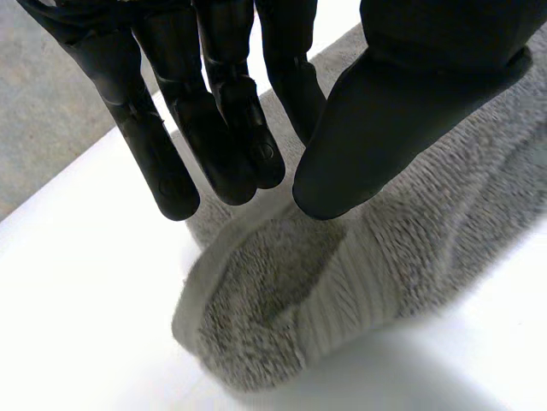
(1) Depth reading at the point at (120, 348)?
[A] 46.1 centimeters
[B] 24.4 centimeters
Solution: [B]
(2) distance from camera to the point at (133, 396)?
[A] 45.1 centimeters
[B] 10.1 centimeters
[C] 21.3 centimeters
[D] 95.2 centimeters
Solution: [C]
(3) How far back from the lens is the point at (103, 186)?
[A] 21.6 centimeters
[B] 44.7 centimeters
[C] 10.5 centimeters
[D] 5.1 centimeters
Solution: [B]
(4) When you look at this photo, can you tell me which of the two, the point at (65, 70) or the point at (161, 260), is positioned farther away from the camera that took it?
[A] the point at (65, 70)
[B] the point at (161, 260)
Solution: [A]
